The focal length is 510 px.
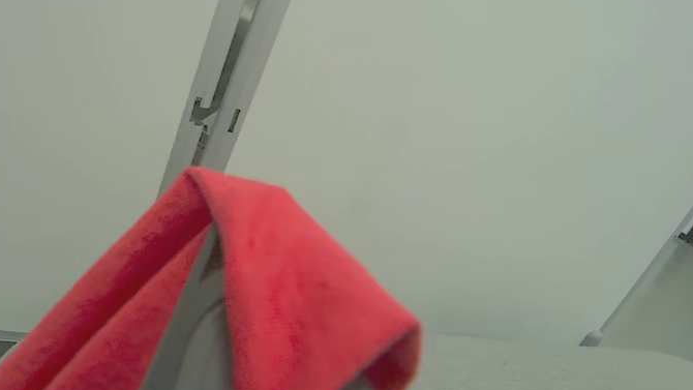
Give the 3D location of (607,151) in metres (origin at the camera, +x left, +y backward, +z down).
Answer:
(-0.448, -0.989, -0.078)

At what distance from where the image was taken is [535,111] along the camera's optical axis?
0.874m

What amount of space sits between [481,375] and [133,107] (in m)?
0.518

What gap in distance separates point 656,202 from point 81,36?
1087 millimetres

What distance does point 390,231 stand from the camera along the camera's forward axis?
88.2 centimetres

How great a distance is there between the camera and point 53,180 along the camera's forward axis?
604mm

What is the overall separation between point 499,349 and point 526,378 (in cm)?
5.3

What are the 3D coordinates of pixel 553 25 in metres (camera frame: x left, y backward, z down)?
(-0.299, -0.803, -0.250)

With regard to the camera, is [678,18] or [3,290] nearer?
[3,290]

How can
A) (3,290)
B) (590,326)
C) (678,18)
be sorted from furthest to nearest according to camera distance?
(590,326) → (678,18) → (3,290)

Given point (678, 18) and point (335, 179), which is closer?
point (335, 179)

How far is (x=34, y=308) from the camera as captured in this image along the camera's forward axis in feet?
2.236

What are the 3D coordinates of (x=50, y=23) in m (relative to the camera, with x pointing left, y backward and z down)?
(0.333, -0.514, -0.195)

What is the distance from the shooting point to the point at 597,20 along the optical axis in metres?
0.832

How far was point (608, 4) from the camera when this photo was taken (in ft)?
2.709

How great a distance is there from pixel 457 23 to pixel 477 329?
63.8 cm

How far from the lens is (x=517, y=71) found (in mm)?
821

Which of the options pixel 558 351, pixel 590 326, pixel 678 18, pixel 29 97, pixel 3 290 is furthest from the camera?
pixel 590 326

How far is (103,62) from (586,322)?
1.137m

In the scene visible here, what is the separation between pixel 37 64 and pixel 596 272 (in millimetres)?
1105

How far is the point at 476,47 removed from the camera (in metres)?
0.768

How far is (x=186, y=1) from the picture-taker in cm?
57.0

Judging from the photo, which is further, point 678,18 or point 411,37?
point 678,18
